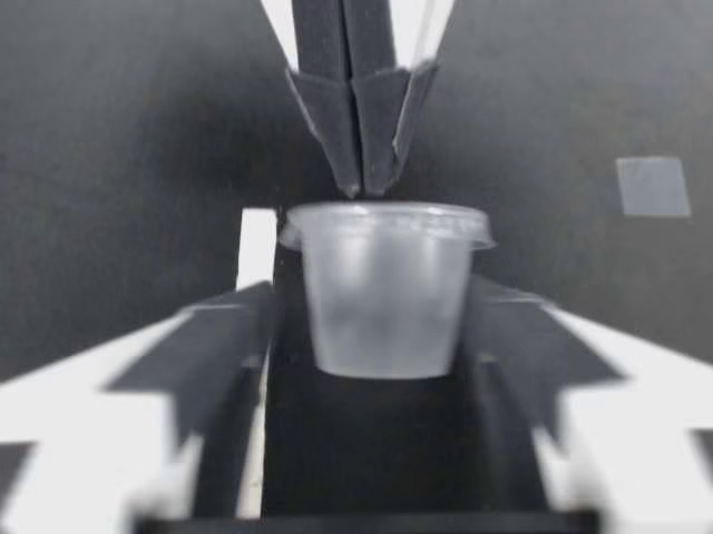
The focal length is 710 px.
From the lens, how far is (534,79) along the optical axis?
19.6cm

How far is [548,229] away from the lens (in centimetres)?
17.9

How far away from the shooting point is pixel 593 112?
0.193 meters

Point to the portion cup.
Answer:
(384,289)

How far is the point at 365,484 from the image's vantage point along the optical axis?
155 millimetres

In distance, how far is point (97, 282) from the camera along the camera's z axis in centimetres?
16.6

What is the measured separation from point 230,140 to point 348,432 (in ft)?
0.261

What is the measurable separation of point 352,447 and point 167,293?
0.184 feet

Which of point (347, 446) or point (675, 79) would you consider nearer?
point (347, 446)

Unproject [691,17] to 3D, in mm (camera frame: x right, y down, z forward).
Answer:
(92, -72, 208)

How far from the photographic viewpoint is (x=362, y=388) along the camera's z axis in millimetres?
162

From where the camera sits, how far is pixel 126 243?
0.558 ft

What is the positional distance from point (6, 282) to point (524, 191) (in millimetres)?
127

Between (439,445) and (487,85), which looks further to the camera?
(487,85)

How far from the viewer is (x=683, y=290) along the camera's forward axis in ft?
0.578

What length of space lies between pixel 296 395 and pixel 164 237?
0.165 ft

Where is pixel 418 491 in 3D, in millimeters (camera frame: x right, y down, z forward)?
(9, 50, 155)
